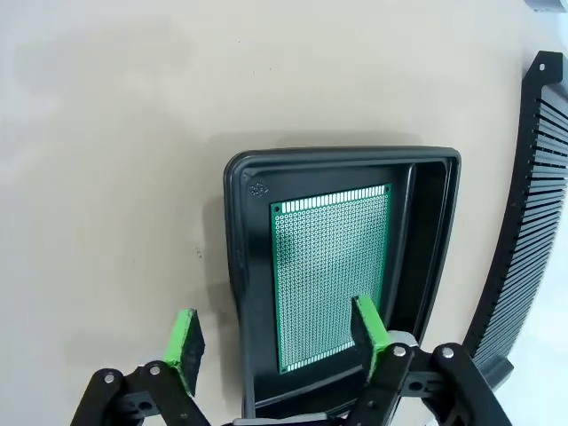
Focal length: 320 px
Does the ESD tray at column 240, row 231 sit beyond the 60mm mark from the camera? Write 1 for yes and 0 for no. 1
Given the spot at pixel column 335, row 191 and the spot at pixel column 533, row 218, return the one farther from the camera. the spot at pixel column 533, row 218
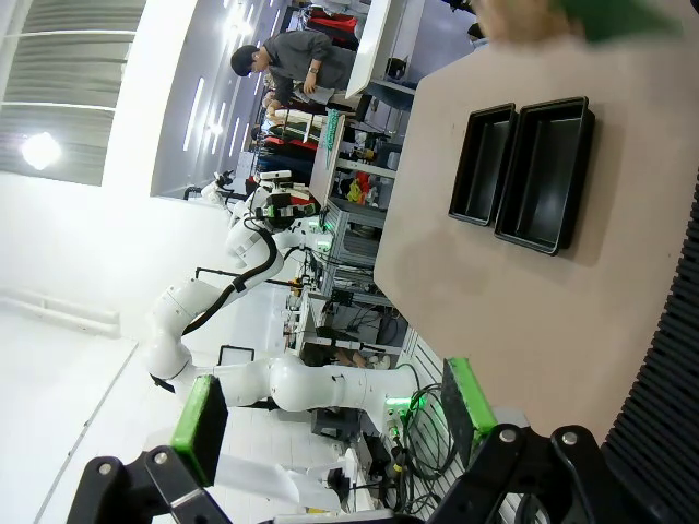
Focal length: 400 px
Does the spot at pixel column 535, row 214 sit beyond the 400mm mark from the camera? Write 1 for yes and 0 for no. 1
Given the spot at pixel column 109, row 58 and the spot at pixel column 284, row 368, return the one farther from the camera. the spot at pixel column 109, row 58
